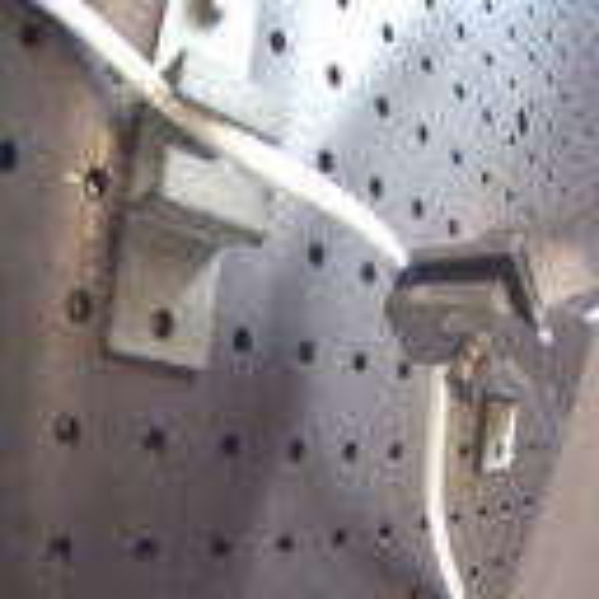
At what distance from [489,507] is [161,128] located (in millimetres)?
208

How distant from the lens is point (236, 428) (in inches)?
5.74

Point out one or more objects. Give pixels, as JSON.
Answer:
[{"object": "white cable", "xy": [306, 194]}]

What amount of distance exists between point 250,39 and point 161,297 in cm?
6.5

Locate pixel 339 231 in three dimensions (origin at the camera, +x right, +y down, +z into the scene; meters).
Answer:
(0.012, -0.019, 0.169)

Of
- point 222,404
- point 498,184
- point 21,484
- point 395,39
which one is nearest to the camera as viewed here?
point 21,484

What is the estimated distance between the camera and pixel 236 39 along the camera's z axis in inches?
5.49

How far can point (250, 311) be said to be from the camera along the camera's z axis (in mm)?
148

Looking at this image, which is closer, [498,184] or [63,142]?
[63,142]

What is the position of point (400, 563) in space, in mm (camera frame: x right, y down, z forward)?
(40, 82, 193)

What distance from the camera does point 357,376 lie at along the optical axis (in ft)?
0.576

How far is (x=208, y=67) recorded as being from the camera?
108 mm

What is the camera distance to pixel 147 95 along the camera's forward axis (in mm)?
116

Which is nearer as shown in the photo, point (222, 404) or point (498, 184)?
point (222, 404)

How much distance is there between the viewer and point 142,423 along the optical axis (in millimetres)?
128

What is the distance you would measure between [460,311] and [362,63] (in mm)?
96

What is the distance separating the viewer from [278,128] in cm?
12.1

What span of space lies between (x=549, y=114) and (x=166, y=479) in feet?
0.894
